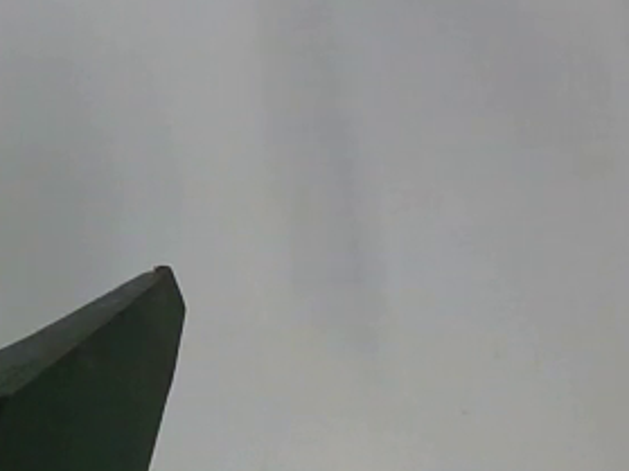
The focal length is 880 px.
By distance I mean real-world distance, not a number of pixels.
Euclidean pixel (323, 143)–pixel (89, 203): 0.098 metres
pixel (289, 343) camera distance: 0.367 metres
camera depth of pixel (348, 172): 0.382 metres
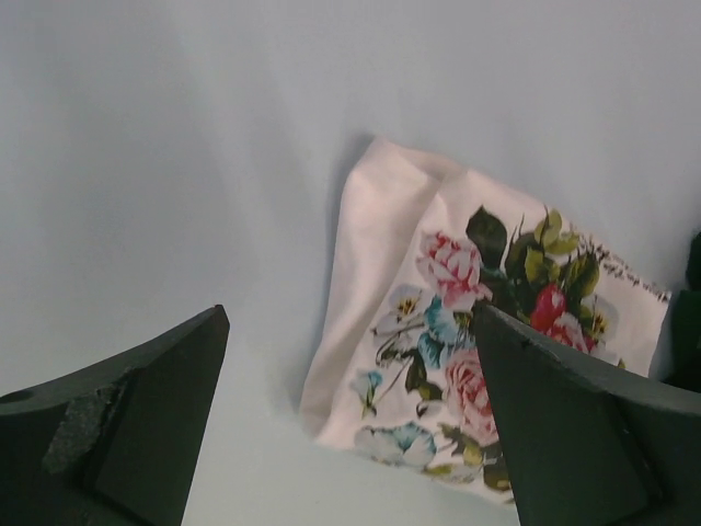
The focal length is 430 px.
Euclidean pixel (93, 176)–pixel (266, 95): 0.107 metres
pixel (421, 126) camera distance: 0.298 metres
camera depth of pixel (549, 110): 0.340 metres
